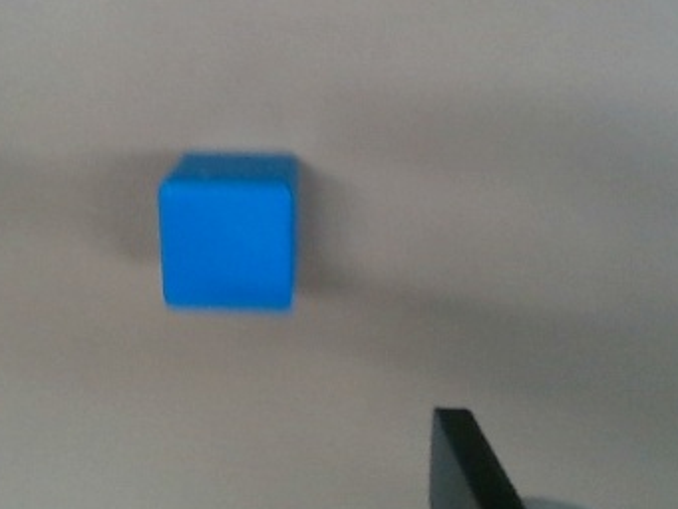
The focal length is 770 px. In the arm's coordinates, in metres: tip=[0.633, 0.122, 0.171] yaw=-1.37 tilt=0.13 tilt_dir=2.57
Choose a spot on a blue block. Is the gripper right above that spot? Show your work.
Blue block: at (229, 231)
Spot straight below the gripper: (259, 244)
Offset right in the image ≈ -0.011 m
Offset up in the image ≈ 0.004 m
Image right, in the arm's axes = (cos(yaw), sin(yaw)) = (cos(-1.37), sin(-1.37)) = (0.199, -0.980)
Image up, in the arm's axes = (-sin(yaw), cos(yaw)) = (0.980, 0.199)
Move = offset right · image right + offset up · image up = -0.011 · (0.199, -0.980) + 0.004 · (0.980, 0.199) = (0.002, 0.012) m
Goal = tip + move = (0.633, 0.122) + (0.002, 0.012) = (0.635, 0.134) m
Distance to move = √(0.002² + 0.012²) = 0.012 m
Lined up (within 0.02 m)? 0.012 < 0.02, so yes
